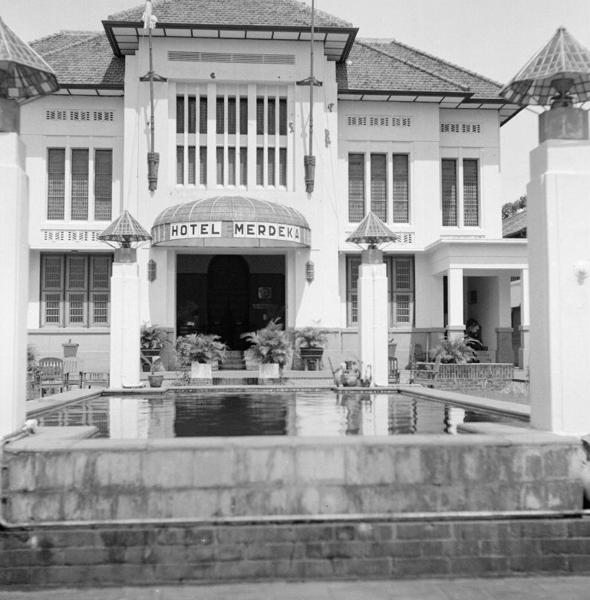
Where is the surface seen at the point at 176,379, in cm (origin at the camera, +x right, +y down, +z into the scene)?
(-311, 209, 2004)

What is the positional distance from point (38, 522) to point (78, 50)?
24.0 metres

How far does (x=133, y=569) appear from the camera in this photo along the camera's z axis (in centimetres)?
671

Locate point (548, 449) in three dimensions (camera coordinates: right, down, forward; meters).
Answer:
(2.42, 1.43, 7.33)

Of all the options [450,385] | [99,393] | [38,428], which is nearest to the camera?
[38,428]

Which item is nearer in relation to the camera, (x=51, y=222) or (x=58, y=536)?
(x=58, y=536)

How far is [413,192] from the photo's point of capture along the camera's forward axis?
87.4 ft

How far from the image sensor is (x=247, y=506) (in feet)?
23.0

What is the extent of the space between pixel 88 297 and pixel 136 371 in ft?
33.7

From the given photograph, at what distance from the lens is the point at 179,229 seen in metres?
23.0

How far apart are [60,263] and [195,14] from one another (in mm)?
9655

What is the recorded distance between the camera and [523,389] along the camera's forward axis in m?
20.0

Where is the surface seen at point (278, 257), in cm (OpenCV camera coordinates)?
(-64, -164, 2905)

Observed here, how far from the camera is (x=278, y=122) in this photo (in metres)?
25.9

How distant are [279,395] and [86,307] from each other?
1190 centimetres

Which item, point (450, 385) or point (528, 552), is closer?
point (528, 552)

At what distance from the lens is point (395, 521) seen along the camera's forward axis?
23.0ft

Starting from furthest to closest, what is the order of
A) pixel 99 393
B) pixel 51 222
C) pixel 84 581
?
pixel 51 222, pixel 99 393, pixel 84 581

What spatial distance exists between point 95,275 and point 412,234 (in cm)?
1104

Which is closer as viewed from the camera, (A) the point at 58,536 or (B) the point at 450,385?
(A) the point at 58,536

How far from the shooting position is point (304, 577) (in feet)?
22.3

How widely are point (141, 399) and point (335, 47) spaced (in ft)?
52.1

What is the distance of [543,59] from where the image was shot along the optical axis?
829cm
